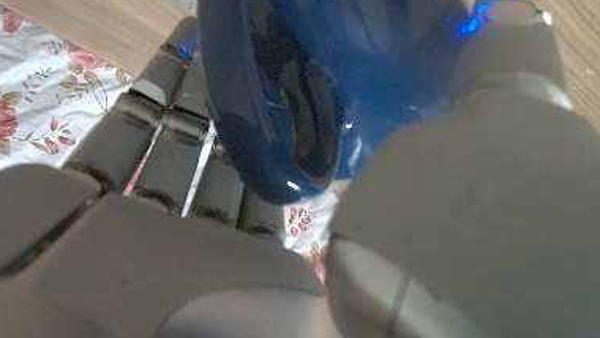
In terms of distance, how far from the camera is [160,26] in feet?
1.29

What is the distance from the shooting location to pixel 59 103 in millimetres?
478

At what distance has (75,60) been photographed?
0.49 meters

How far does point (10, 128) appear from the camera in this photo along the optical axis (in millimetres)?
443

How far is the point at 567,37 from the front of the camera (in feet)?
0.96

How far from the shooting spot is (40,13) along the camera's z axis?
1.403ft

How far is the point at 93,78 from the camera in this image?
0.51 metres

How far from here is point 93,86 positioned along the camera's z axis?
50.7cm

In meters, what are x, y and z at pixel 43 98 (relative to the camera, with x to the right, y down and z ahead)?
(-0.378, -0.095, 0.467)

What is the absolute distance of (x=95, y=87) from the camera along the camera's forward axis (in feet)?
1.67
